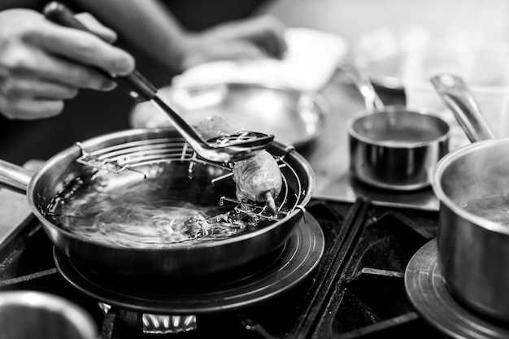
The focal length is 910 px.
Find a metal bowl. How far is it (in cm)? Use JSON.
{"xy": [243, 109], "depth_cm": 120.3}
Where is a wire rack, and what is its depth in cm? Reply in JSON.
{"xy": [186, 154], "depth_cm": 94.9}
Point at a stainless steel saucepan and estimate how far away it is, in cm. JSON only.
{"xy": [393, 141], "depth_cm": 103.8}
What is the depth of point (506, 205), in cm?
80.9
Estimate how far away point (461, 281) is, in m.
0.732
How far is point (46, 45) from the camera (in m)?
0.882
